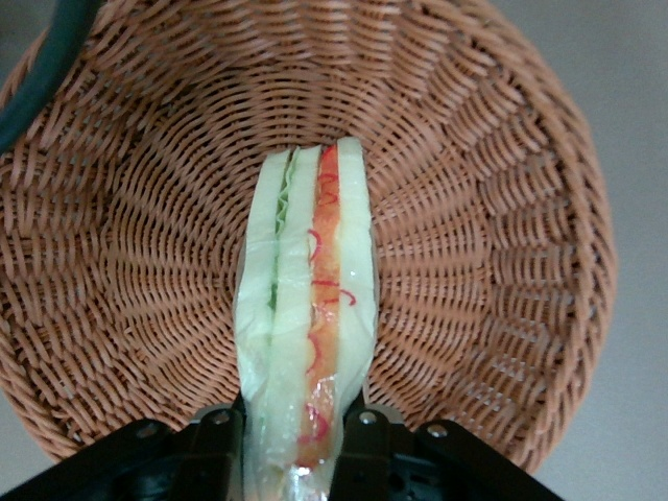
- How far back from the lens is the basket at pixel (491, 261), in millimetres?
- 215 millimetres
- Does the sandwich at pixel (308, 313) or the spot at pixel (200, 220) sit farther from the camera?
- the spot at pixel (200, 220)
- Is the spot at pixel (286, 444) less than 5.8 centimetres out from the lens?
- no
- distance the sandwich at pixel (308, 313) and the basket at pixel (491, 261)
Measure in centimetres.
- 12.1 centimetres
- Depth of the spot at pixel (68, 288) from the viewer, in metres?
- 0.217 metres
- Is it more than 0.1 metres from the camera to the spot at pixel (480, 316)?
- yes
